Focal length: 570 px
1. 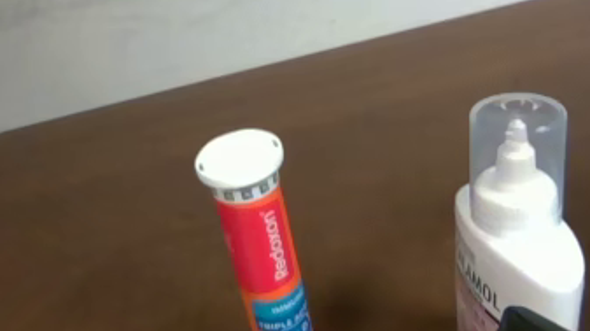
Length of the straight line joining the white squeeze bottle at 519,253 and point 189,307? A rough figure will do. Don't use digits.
twenty centimetres

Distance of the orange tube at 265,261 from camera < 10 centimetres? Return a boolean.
false

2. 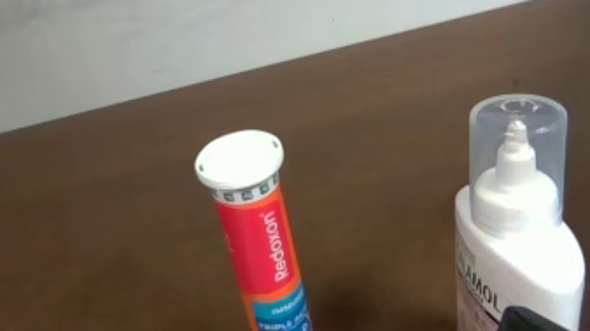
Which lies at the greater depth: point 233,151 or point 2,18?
point 2,18

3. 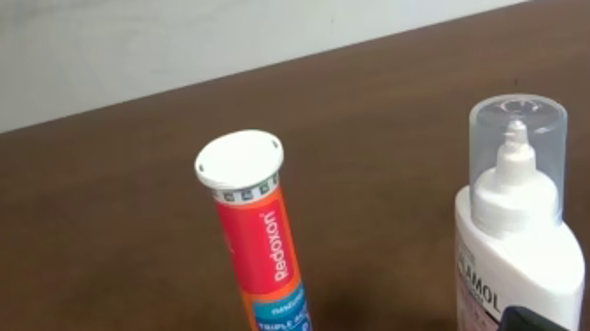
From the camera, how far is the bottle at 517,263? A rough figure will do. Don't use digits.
twenty-one centimetres

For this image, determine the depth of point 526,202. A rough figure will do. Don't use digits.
twenty-one centimetres

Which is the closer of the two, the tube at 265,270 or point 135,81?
the tube at 265,270

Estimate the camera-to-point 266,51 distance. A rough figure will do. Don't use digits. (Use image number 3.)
sixty-three centimetres

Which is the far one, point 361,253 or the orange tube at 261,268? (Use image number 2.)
point 361,253

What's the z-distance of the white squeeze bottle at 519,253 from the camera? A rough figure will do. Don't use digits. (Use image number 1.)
twenty-one centimetres

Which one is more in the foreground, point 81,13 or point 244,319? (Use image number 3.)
point 244,319

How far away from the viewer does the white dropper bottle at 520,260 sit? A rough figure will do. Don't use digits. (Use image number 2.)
twenty-one centimetres

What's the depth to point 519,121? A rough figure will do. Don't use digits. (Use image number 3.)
twenty-one centimetres

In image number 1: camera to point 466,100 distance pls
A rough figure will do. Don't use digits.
forty-nine centimetres

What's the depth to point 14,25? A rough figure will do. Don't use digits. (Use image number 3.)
fifty-six centimetres

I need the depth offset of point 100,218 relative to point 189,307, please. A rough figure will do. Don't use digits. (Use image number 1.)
nine centimetres

